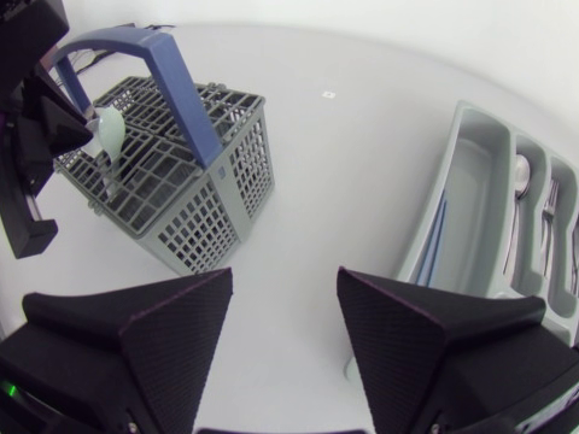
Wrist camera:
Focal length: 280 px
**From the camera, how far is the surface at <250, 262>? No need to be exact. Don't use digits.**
Ten inches.

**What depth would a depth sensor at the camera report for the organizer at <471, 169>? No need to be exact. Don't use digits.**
Twelve inches.

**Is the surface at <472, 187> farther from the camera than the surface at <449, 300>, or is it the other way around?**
The surface at <472, 187>.

